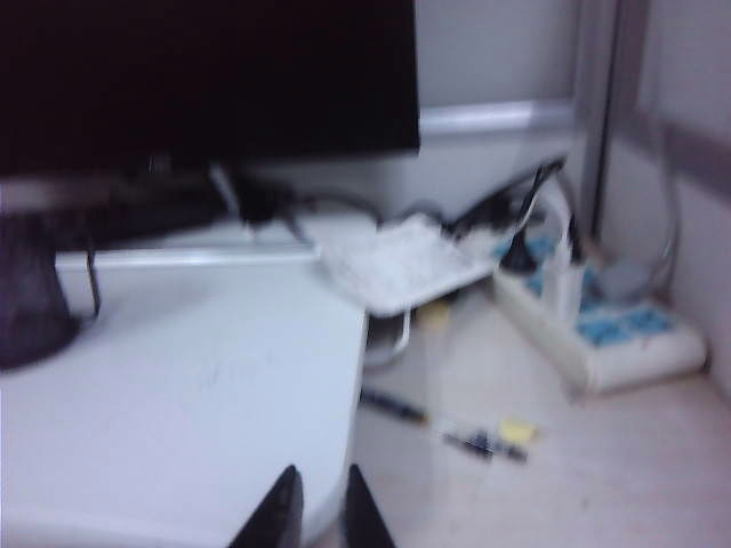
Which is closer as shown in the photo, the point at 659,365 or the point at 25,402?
the point at 25,402

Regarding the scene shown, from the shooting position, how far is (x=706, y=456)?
33.9cm

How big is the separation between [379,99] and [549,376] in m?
0.292

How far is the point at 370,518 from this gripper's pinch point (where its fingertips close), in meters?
0.018

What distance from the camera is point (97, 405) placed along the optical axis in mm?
332

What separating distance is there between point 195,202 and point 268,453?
1.345ft

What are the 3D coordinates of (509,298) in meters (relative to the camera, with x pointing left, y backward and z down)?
(-0.132, -0.497, 0.025)

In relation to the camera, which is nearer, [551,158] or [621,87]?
[621,87]

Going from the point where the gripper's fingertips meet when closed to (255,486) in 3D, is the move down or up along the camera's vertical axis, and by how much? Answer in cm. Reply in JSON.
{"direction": "down", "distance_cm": 7.2}

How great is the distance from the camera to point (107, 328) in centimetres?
42.1

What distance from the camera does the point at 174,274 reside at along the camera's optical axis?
51.2 centimetres

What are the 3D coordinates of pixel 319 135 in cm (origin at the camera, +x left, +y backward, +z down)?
(5.2, -51.4, -13.6)

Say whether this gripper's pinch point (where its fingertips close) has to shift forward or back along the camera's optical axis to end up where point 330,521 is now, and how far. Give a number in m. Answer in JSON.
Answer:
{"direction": "forward", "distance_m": 0.165}

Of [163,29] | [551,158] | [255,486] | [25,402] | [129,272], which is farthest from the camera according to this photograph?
[551,158]

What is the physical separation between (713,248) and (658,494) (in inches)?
7.93

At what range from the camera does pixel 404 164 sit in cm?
63.7

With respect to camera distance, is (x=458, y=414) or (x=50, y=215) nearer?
(x=458, y=414)

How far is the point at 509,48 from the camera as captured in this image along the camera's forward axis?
60.1 centimetres

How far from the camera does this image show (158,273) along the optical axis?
0.517 meters

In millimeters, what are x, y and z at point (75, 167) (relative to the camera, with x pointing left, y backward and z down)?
(314, -553, -111)

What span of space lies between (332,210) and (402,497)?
399 millimetres

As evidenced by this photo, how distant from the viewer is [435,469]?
34.3 cm

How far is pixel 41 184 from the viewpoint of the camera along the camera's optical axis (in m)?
0.669

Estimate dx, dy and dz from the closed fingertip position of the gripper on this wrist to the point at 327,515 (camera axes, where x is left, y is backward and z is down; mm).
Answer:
(13, -163, 83)

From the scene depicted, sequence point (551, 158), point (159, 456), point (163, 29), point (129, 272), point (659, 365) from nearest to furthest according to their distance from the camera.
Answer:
point (159, 456)
point (659, 365)
point (163, 29)
point (129, 272)
point (551, 158)

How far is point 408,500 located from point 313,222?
0.374 metres

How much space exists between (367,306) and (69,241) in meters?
0.372
